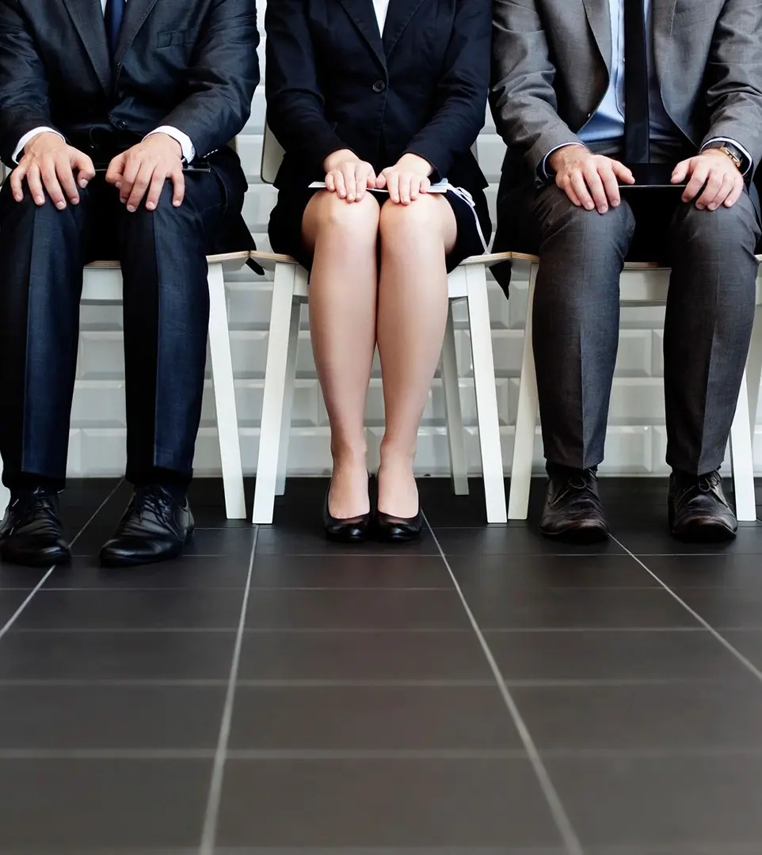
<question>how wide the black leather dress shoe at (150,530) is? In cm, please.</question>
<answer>10.0 cm.</answer>
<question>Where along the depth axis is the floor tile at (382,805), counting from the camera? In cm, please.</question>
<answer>152.8 cm.</answer>
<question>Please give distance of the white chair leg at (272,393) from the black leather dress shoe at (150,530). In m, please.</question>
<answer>0.390 m.</answer>
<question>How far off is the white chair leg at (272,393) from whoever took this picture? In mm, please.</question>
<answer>2527 mm.</answer>
